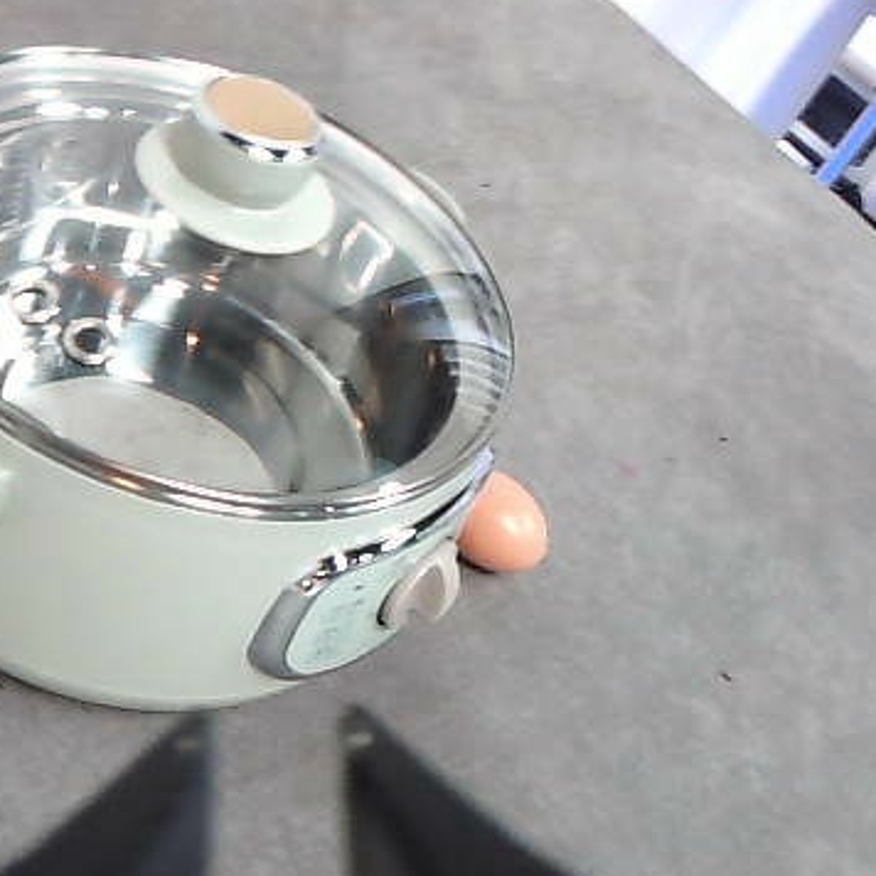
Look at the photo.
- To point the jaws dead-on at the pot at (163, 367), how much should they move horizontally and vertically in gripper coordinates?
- Left by 2.1 inches and down by 1.8 inches.
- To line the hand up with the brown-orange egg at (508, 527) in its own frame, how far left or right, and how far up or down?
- Right by 4.3 inches and down by 4.5 inches.
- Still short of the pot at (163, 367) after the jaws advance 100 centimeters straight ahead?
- No.
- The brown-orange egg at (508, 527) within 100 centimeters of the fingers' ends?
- Yes.
